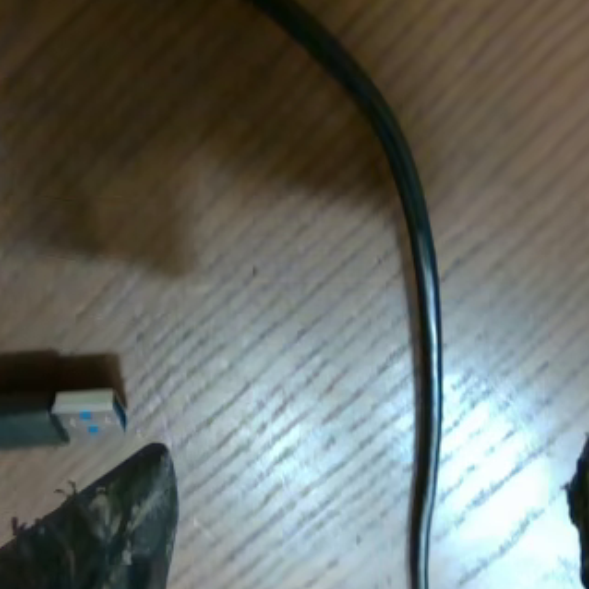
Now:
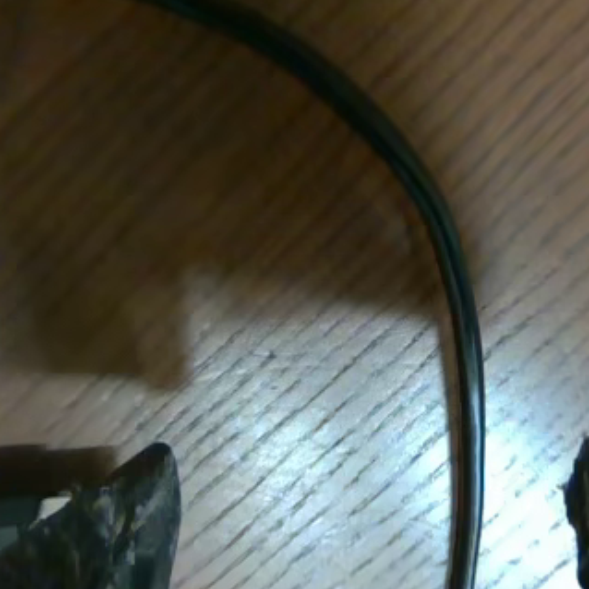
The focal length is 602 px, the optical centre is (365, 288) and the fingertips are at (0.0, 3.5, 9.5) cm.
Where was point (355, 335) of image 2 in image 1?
[328, 255]
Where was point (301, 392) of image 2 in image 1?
[282, 306]
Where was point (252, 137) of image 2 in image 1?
[238, 75]
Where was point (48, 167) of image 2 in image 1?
[61, 99]
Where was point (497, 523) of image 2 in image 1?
[456, 431]
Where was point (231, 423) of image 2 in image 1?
[220, 334]
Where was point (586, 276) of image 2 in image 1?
[532, 204]
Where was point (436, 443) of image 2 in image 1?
[401, 357]
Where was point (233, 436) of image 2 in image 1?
[222, 346]
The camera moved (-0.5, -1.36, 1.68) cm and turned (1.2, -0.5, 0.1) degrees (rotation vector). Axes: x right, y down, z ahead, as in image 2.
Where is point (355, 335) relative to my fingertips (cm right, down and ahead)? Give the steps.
Same point in image 1: (328, 255)
Lens distortion: small
Without the rotation = (328, 255) rotated by (-1.2, 0.5, -0.1) degrees = (333, 268)
Parallax in y = 268 − 335 = -67 px
Pixels from centre = 268 − 288 = -20 px
Depth = (focal length × move down − pixels from centre × move ahead) / parallax = (602 × (-1.36) − (-20) × 1.68) / (-67) = (-818.72 − (-33.6)) / (-67) = -785.12 / (-67) = 11.7 cm
Right of the camera = (x − centre x) × depth / focal length = (355 − 365) × 11.7 / 602 = -0.2 cm
Down from the camera = (y − centre y) × depth / focal length = (335 − 288) × 11.7 / 602 = 0.9 cm
Offset = (right, down, depth) − fingertips = (-0.2, 0.9, 11.7) − (0.0, 3.5, 9.5) = (-0.2, -2.6, 2.2) cm
Would the fingertips close on that exact spot? no
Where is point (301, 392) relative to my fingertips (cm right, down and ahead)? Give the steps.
Same point in image 1: (282, 306)
Lens distortion: small
Without the rotation = (282, 306) rotated by (-1.2, 0.5, -0.1) degrees = (287, 319)
Parallax in y = 319 − 392 = -73 px
Pixels from centre = 319 − 288 = 31 px
Depth = (focal length × move down − pixels from centre × move ahead) / parallax = (602 × (-1.36) − 31 × 1.68) / (-73) = (-818.72 − 52.08) / (-73) = -870.8 / (-73) = 11.9 cm
Right of the camera = (x − centre x) × depth / focal length = (301 − 365) × 11.9 / 602 = -1.3 cm
Down from the camera = (y − centre y) × depth / focal length = (392 − 288) × 11.9 / 602 = 2.1 cm
Offset = (right, down, depth) − fingertips = (-1.3, 2.1, 11.9) − (0.0, 3.5, 9.5) = (-1.3, -1.4, 2.4) cm
Would the fingertips close on that exact spot? no
